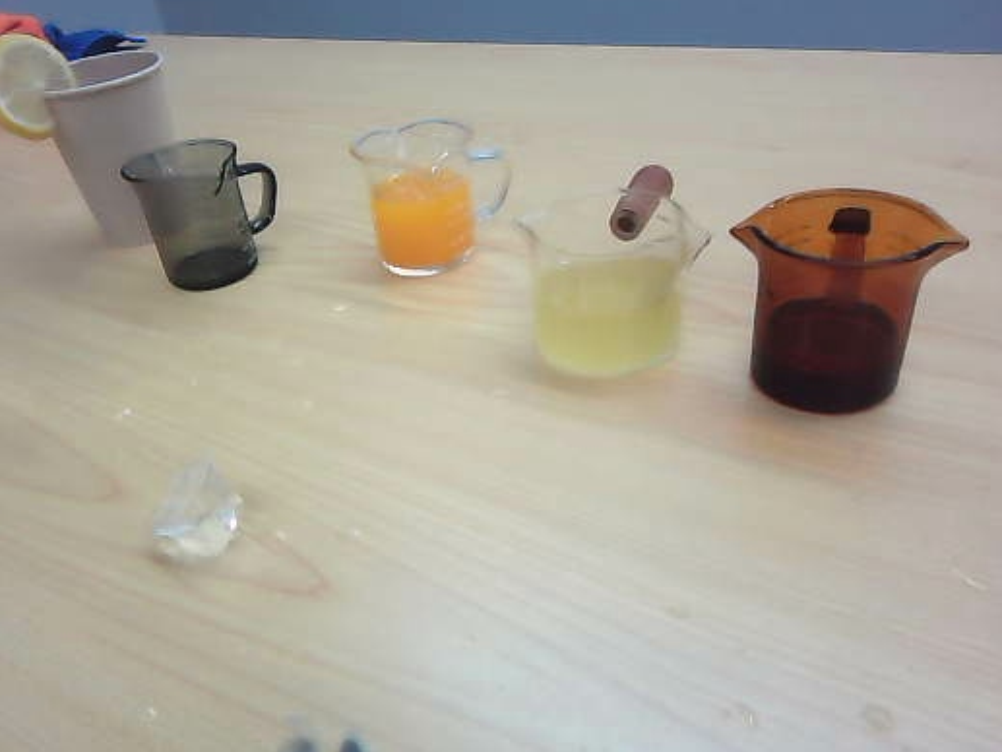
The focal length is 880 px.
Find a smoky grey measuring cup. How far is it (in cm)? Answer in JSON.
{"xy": [198, 214], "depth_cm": 44.2}
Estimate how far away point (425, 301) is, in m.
0.421
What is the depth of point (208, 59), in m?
0.850
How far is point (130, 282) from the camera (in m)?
0.480
